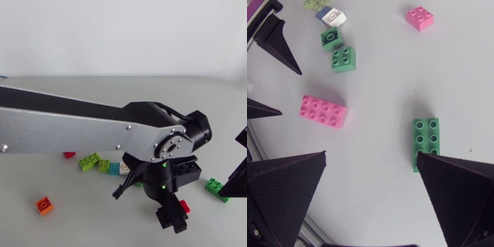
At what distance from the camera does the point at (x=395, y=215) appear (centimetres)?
19.0 cm

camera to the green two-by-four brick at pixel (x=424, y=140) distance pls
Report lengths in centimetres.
17.0 cm

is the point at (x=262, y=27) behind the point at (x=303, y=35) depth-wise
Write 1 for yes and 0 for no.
0

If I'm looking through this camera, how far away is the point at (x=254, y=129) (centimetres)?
28.6 cm

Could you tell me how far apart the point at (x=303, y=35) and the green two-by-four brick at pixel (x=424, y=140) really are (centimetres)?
30.1 cm

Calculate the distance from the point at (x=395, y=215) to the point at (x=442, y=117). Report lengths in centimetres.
14.9 cm

